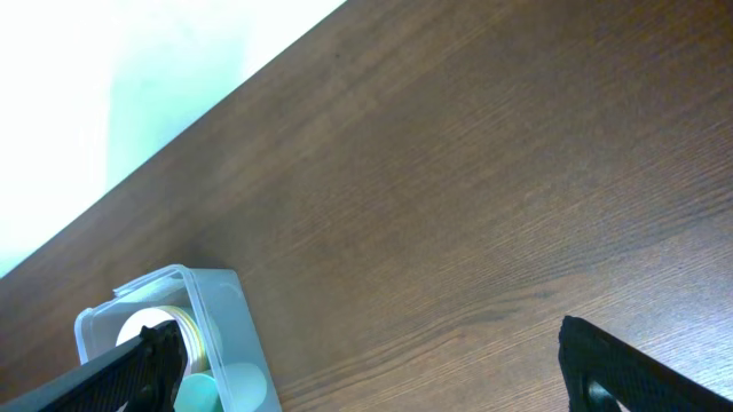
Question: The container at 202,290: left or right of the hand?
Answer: Left.

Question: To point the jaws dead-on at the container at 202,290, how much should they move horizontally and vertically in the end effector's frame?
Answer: You'd move 0.177 meters left and 0.180 meters down.

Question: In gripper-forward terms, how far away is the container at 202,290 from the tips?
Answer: I'd say 0.254 meters.

